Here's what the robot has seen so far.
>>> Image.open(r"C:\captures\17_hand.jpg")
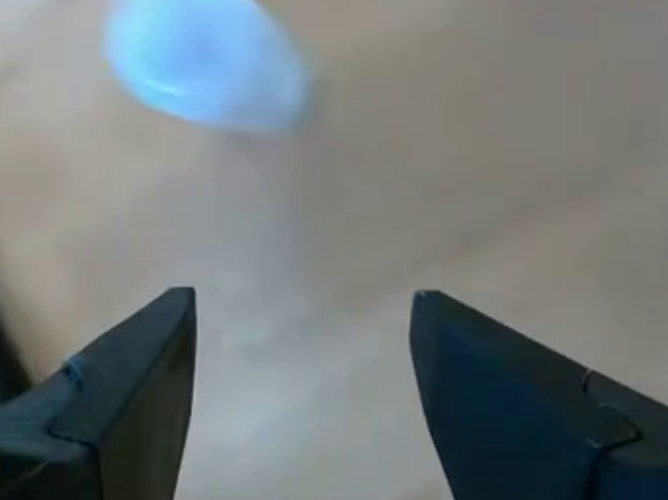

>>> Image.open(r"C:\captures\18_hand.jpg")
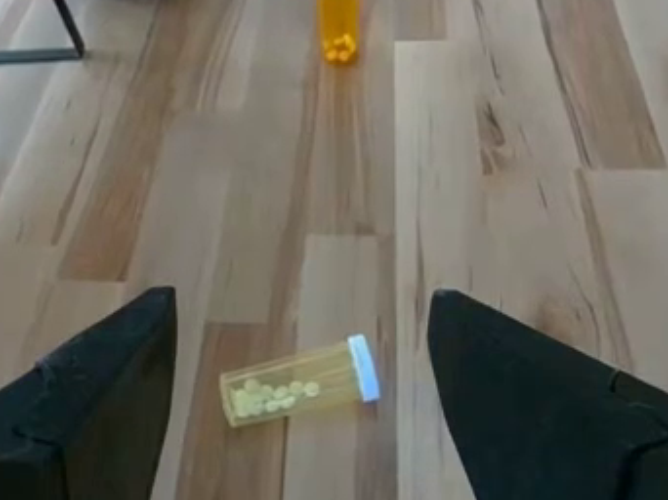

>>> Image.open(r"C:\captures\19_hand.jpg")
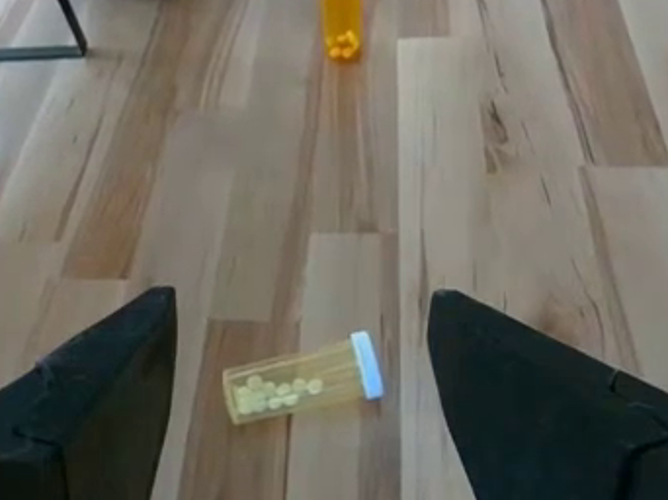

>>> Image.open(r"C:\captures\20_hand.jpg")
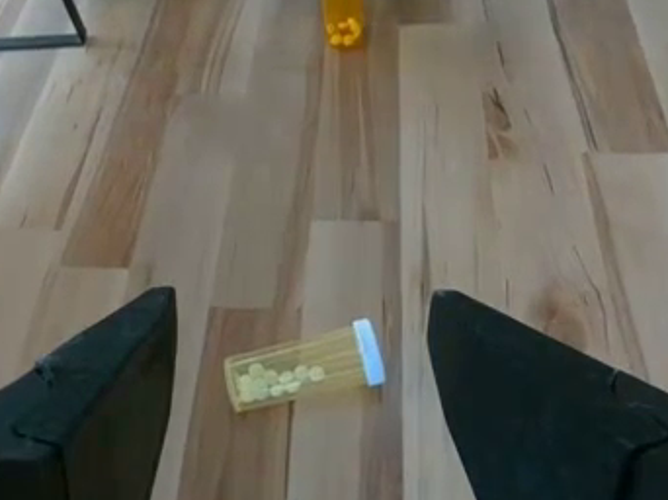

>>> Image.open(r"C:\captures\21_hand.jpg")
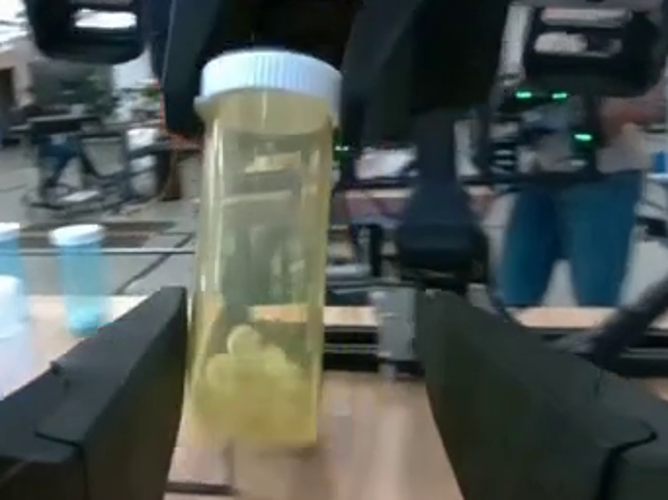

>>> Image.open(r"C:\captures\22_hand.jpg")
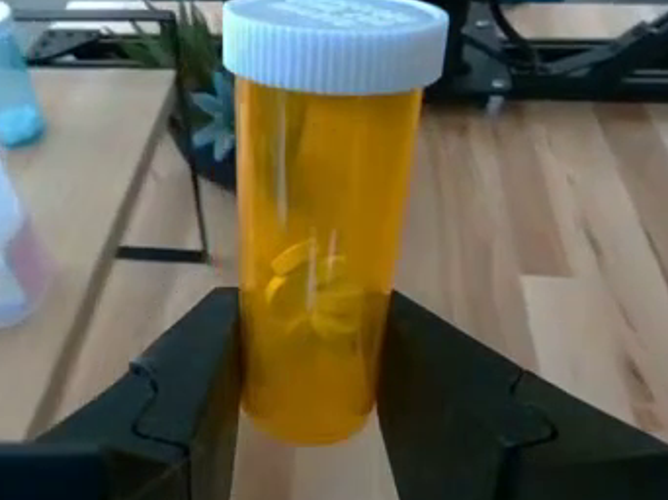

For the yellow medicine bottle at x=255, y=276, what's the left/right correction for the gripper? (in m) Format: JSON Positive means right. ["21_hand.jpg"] {"right_m": -0.011}
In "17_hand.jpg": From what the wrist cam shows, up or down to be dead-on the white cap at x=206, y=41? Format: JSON {"answer": "up"}
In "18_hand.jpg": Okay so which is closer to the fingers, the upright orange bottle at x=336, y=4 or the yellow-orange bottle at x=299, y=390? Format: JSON {"answer": "yellow-orange bottle"}
